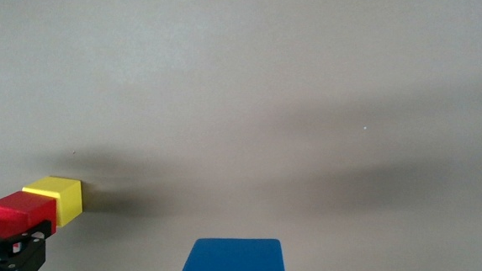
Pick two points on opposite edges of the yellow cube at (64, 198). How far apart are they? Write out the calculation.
Physical span: about 6.8 cm
Edge pixels: (44, 178), (79, 214)
Span in the image = sqrt((79 - 44)^2 + (214 - 178)^2) = 50 px
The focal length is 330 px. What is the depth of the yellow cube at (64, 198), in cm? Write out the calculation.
Depth = focal length * physical span / span in the image = 330 * 6.8 / 50 = 44.9 cm
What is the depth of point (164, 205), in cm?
45.7
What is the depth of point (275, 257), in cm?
16.7
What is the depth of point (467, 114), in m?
0.389
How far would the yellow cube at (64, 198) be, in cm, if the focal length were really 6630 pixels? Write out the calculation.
Depth = focal length * physical span / span in the image = 6630 * 6.8 / 50 = 901.7 cm
